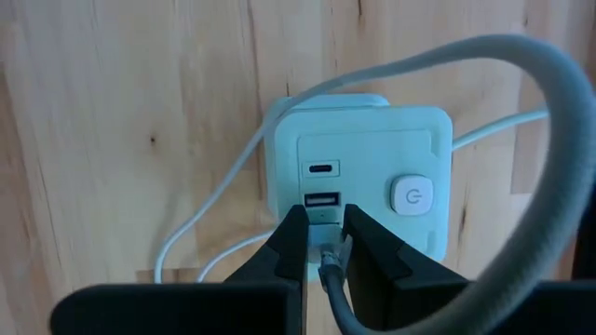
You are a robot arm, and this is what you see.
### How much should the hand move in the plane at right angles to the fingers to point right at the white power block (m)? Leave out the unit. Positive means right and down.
0.011, -0.023

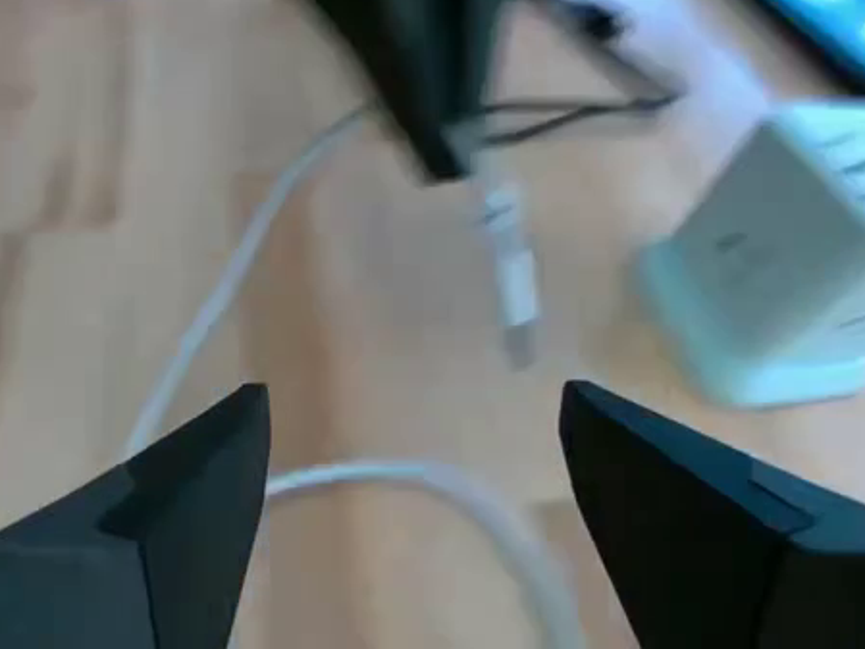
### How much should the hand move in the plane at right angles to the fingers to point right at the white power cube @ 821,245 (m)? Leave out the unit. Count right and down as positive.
0.136, -0.004

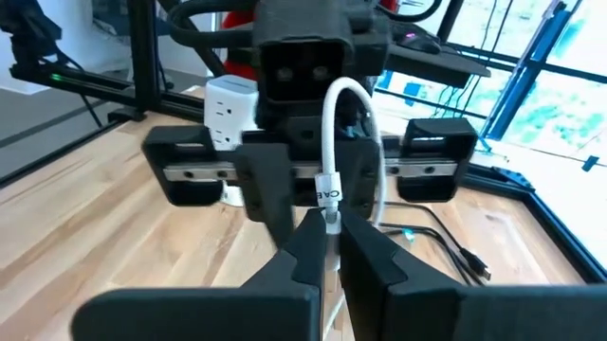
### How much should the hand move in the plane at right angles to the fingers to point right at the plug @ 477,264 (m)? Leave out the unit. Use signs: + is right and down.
0.201, 0.182

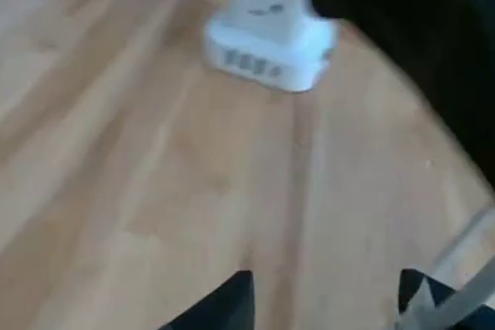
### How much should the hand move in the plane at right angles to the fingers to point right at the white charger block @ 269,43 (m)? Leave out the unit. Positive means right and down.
-0.026, -0.068

